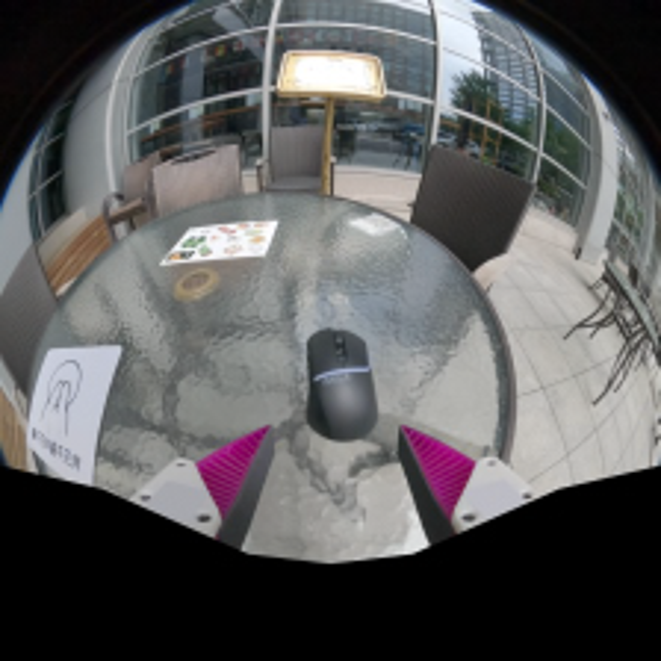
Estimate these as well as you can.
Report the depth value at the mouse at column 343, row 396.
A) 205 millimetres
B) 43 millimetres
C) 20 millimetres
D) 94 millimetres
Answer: A
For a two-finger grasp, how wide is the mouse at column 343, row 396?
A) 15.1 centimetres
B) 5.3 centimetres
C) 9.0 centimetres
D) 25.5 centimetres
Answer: B
